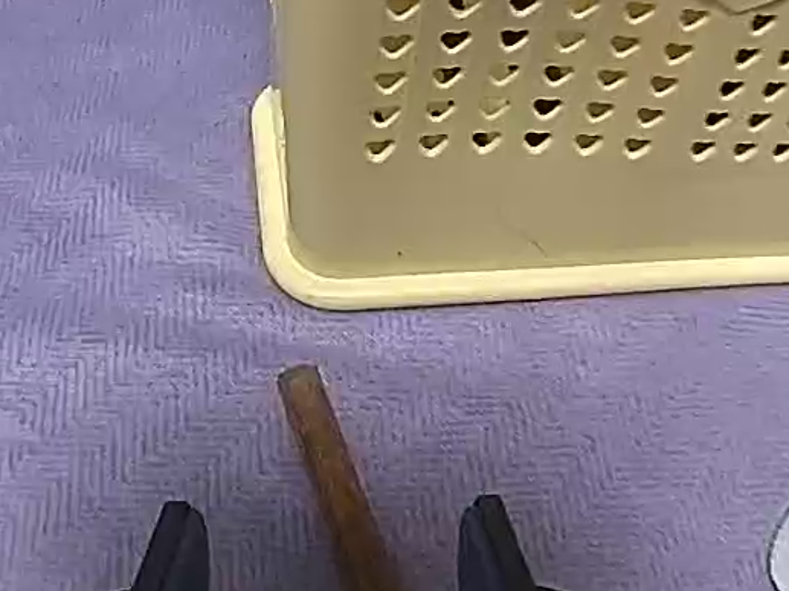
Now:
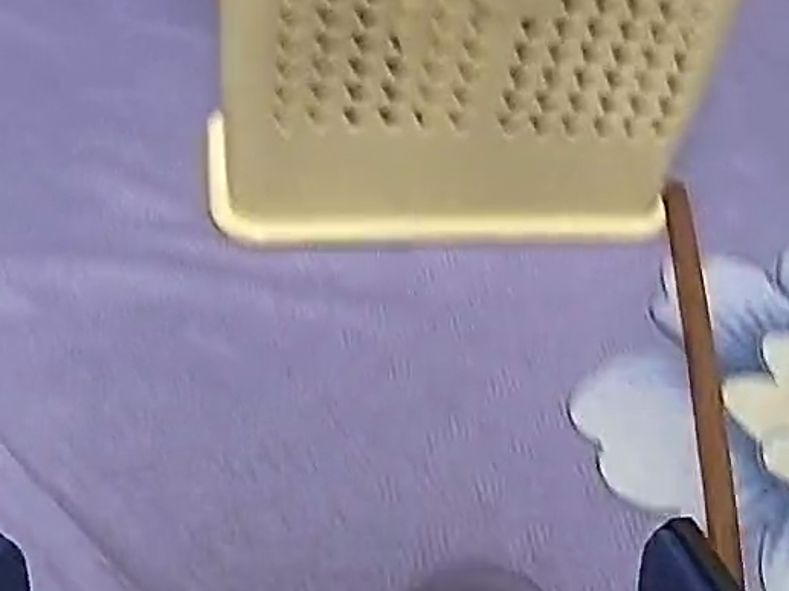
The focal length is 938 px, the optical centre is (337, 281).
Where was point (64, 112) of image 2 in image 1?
[48, 88]
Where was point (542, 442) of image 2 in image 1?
out of view
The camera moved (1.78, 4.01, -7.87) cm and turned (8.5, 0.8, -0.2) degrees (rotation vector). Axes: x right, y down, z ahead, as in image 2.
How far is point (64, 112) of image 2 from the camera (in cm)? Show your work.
Match in image 1: (48, 88)
Lens distortion: too large to triangulate
Estimated depth: about 28.7 cm
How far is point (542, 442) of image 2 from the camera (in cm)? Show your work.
Match in image 1: out of view, so can't triangulate
Estimated depth: about 20.9 cm
